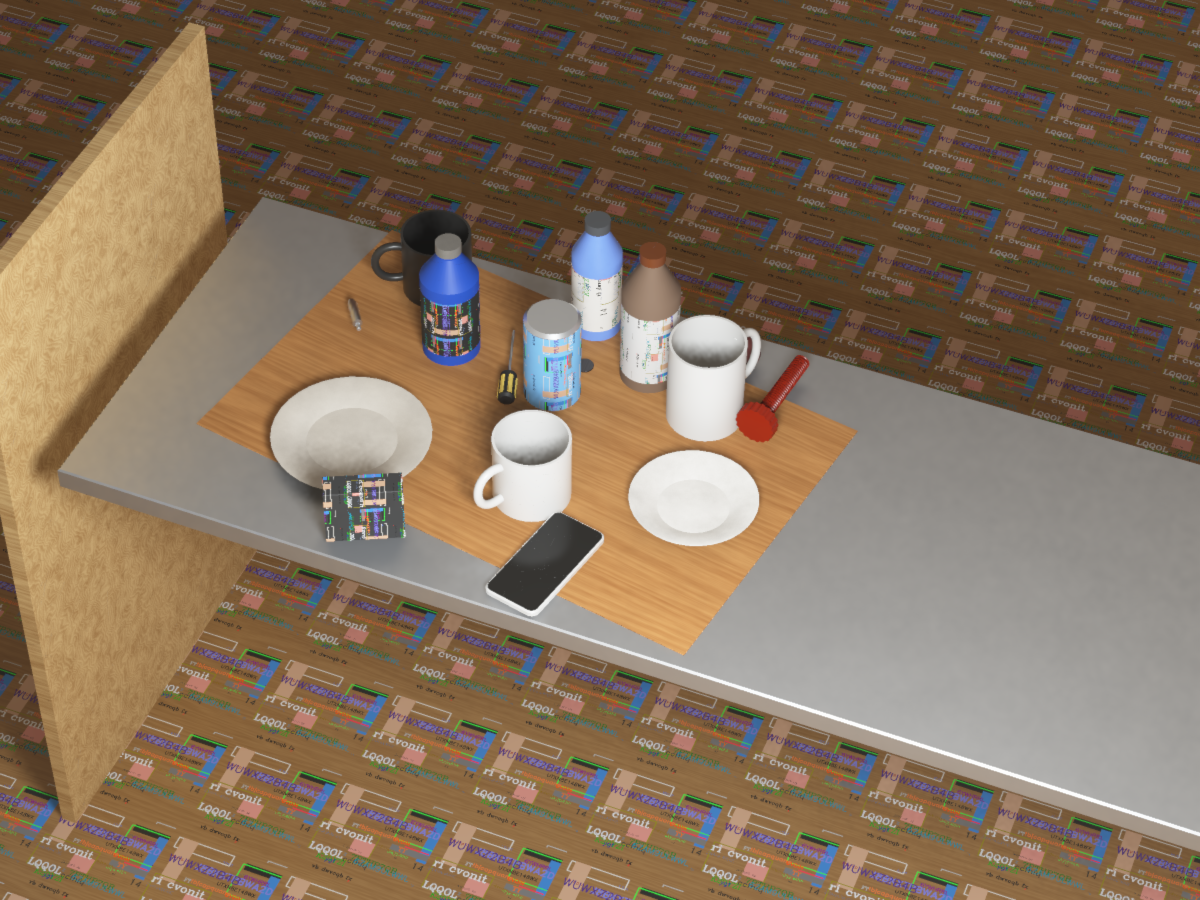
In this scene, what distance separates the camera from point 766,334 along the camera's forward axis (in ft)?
14.25

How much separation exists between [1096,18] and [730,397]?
1979 mm

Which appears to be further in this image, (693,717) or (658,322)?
(693,717)

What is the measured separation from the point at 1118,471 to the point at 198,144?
117.0 centimetres

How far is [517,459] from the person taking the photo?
3.18 m

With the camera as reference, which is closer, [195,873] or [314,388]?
[314,388]

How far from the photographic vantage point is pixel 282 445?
319.6cm

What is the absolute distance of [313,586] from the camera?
397.4 cm

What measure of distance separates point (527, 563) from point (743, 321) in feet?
4.43

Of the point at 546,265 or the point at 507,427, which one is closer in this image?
the point at 507,427

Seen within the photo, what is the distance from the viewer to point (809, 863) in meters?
3.66

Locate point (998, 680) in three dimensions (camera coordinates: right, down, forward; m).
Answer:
(0.420, 0.243, 2.991)

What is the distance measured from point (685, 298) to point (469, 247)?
1091 mm

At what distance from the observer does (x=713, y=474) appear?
318.0 centimetres

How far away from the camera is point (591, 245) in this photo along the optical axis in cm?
325.0

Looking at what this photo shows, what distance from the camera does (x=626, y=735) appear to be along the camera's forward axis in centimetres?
379.8

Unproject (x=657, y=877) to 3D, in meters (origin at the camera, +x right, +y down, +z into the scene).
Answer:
(0.074, 0.548, 3.638)
